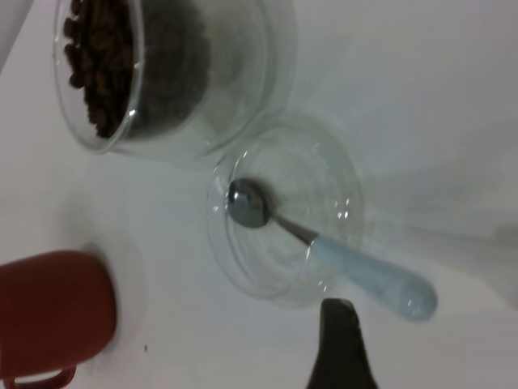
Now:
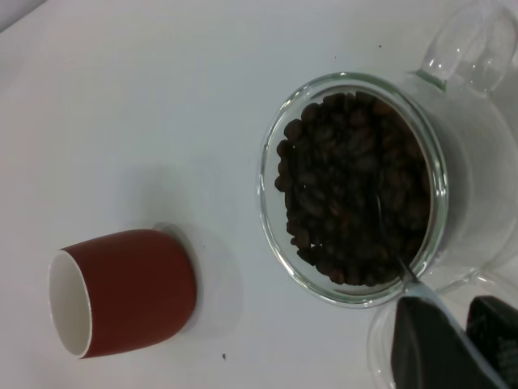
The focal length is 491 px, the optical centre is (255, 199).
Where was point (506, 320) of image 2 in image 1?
on the gripper
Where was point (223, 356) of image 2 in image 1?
[145, 347]
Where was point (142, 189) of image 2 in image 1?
[64, 224]
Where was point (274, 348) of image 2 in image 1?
[177, 309]
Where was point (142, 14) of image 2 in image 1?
[39, 74]
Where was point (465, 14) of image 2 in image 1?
out of view
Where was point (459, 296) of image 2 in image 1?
[272, 157]
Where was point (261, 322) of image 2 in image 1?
[163, 289]
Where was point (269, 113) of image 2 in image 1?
hidden
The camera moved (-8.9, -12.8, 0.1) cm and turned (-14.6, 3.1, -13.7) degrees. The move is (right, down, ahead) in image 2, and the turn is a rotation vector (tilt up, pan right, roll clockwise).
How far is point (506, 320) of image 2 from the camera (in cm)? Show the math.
Match in image 1: it moves with the camera, so can't triangulate
Depth by eye ≈ 10.8 cm
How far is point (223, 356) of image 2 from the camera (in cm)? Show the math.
Match in image 1: (145, 347)
Lens distortion: small
With the camera's turn undone = (145, 347) rotated by (14.6, -3.1, 13.7) degrees = (105, 188)
Shift in y = 188 - 356 = -168 px
Pixels from centre = 188 - 199 = -11 px
Depth = (focal length · move down - pixels from centre · move ahead) / shift = (491 · (-12.8) - (-11) · 0.1) / (-168) = (-6284.8 - (-1.1)) / (-168) = -6283.7 / (-168) = 37.4 cm
